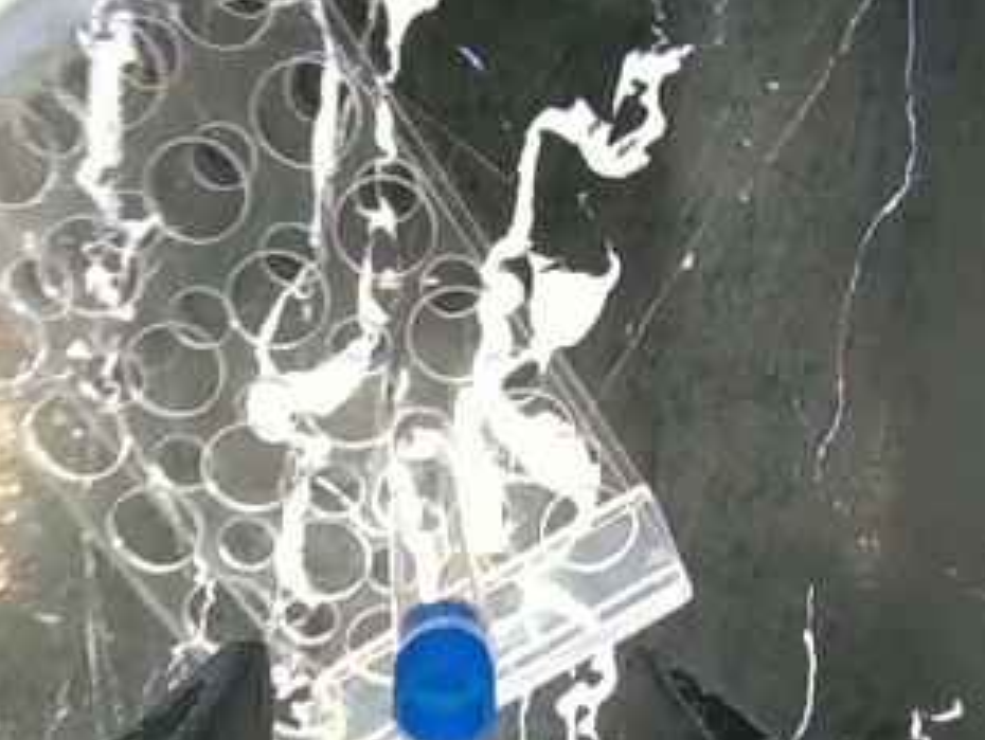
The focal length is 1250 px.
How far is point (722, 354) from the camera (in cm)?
22.0
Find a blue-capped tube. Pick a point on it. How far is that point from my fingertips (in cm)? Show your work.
Where the fingertips would meet: at (445, 677), depth ≈ 14.9 cm
Blue-capped tube: at (443, 668), depth ≈ 14.6 cm
Ahead = object depth - fingertip depth = 14.6 - 14.9 = -0.3 cm
Right of the fingertips ≈ 0.0 cm
Down from the fingertips ≈ -0.1 cm
Total distance = √(ahead² + right² + down²) = √((-0.3)² + 0.0² + (-0.1)²) = 0.3 cm
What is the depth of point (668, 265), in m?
0.213
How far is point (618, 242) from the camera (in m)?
0.211
